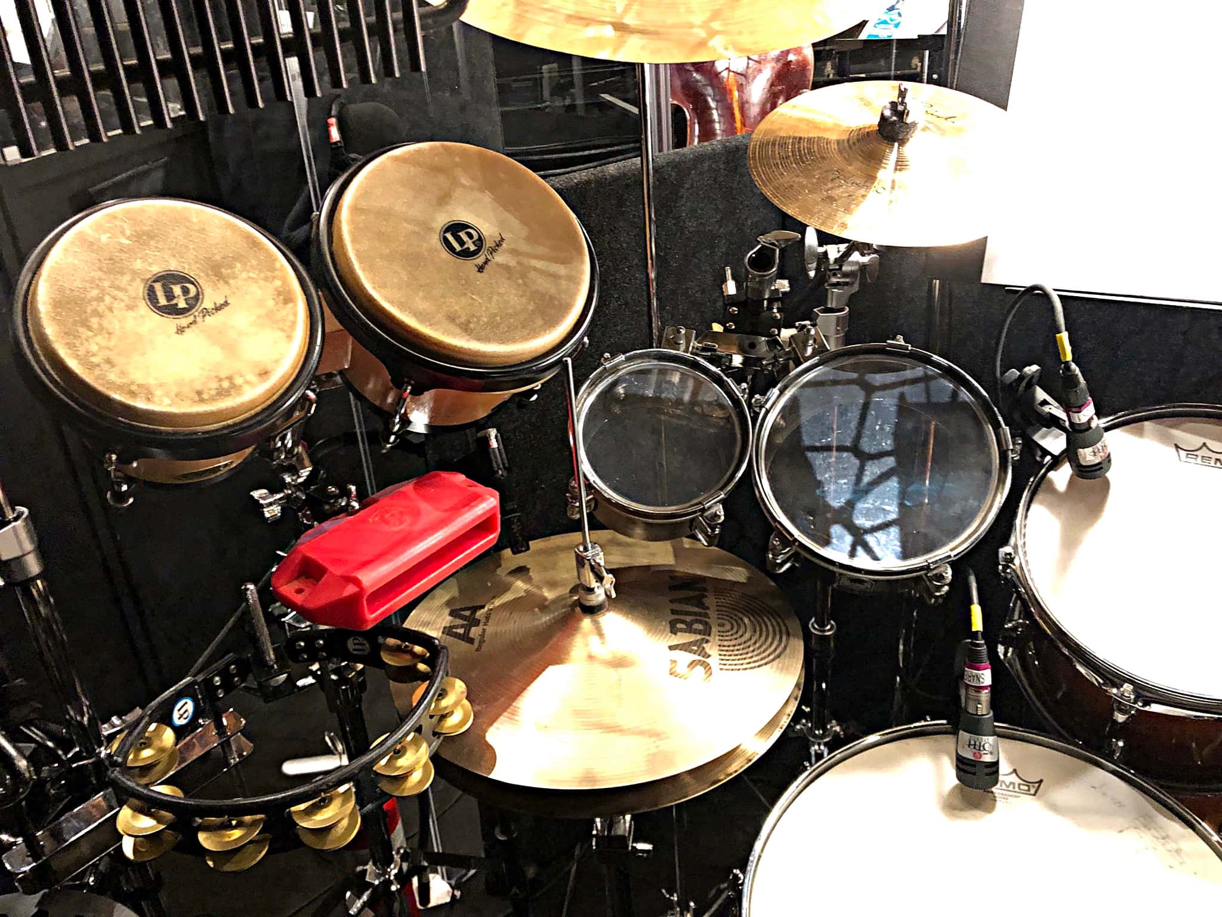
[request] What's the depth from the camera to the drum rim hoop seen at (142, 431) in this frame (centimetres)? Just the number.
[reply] 78.5
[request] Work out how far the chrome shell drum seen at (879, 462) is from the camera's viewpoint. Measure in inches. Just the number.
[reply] 44.6
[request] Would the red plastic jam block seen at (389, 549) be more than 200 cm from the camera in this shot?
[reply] no
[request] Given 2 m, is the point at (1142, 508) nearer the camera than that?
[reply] yes
